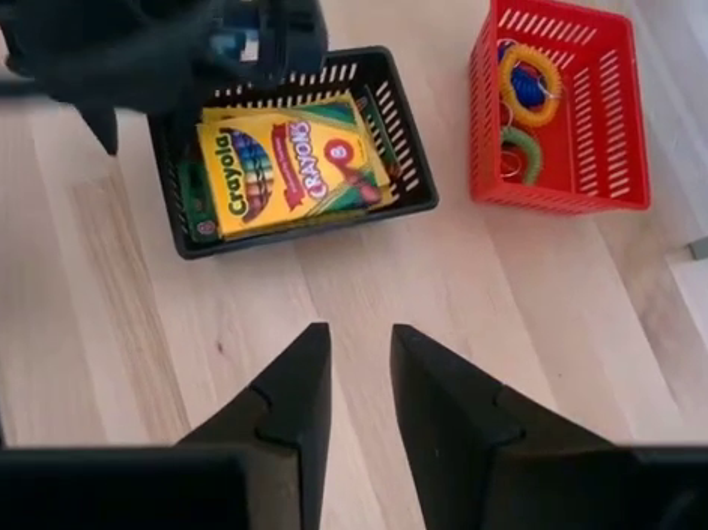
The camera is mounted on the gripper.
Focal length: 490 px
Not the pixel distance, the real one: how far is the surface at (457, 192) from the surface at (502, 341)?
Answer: 11.1 centimetres.
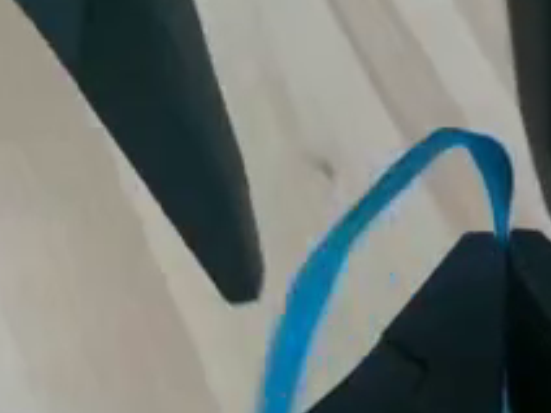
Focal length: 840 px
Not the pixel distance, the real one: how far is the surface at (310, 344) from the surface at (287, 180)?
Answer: 5.7 centimetres.
